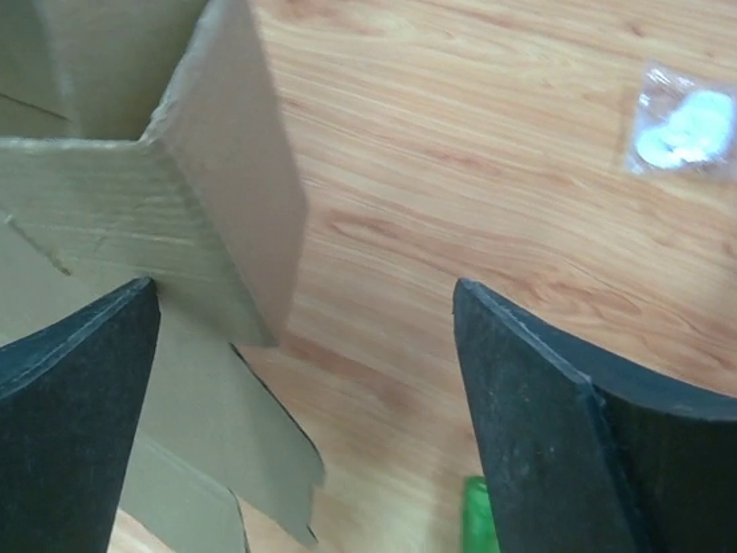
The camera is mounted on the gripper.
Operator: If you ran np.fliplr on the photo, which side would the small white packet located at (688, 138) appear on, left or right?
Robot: left
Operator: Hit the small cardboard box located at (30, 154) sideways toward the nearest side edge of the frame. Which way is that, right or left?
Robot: left
